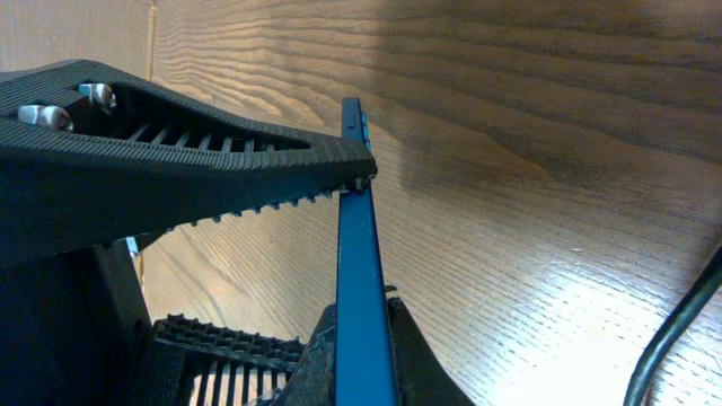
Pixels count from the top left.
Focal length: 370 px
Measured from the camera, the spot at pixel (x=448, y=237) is 19 cm away.
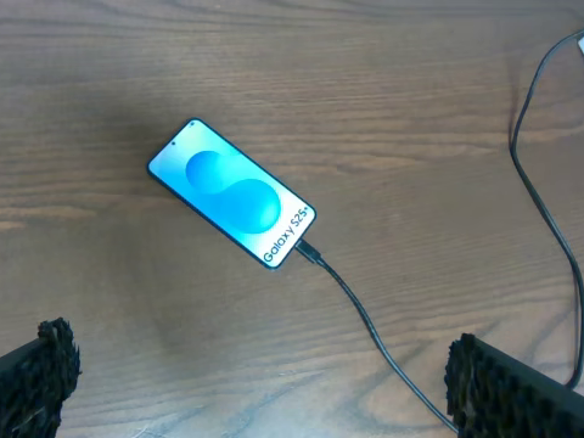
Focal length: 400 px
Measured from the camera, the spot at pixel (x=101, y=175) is 36 cm away.
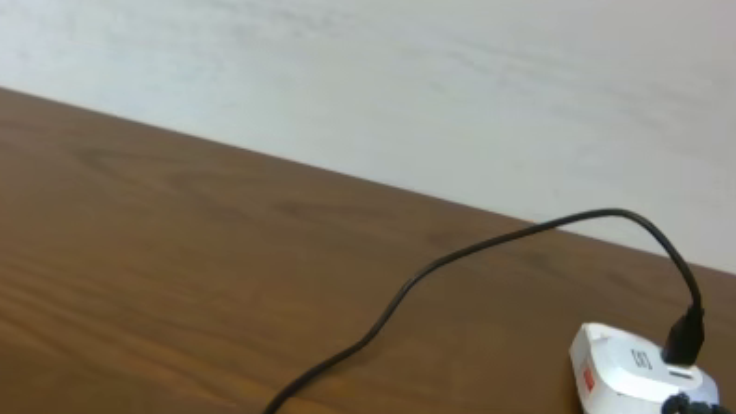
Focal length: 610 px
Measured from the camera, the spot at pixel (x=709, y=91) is 54 cm away.
